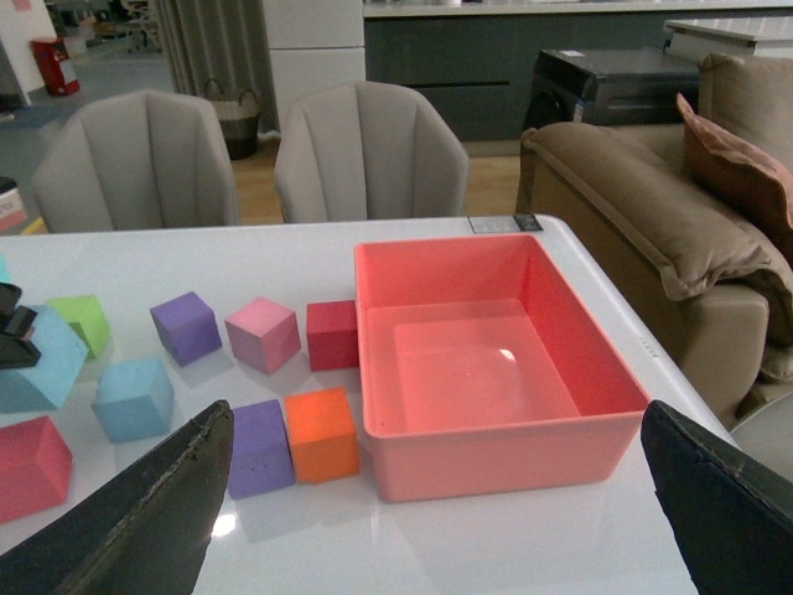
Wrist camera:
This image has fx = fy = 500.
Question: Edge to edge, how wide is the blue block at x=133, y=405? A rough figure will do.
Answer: 8 cm.

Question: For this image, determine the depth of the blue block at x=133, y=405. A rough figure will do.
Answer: 48 cm.

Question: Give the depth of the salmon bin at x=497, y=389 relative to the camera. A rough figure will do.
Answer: 56 cm.

